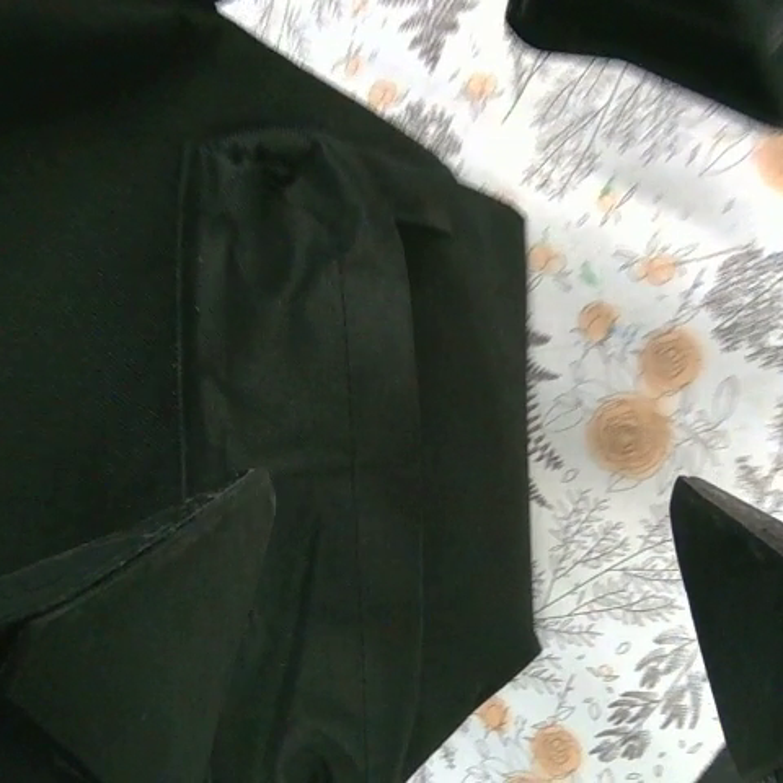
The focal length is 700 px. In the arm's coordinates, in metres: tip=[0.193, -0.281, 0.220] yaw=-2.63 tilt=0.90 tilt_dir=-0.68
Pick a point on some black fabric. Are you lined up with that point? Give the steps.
Black fabric: pixel (150, 284)
Spot straight below the gripper: (648, 417)
Error right in the picture ≈ -0.102 m
Error up in the picture ≈ 0.048 m
Picture right, in the arm's axes = (cos(yaw), sin(yaw)) = (cos(-2.63), sin(-2.63)) = (-0.872, -0.490)
Picture up, in the arm's axes = (-sin(yaw), cos(yaw)) = (0.490, -0.872)
Move = error right · picture right + error up · picture up = -0.102 · (-0.872, -0.490) + 0.048 · (0.490, -0.872) = (0.112, 0.008) m
Goal = tip + move = (0.193, -0.281) + (0.112, 0.008) = (0.305, -0.273) m
Length of the move = √(0.112² + 0.008²) = 0.112 m
Lined up (within 0.02 m)? 0.112 ≥ 0.02, so no
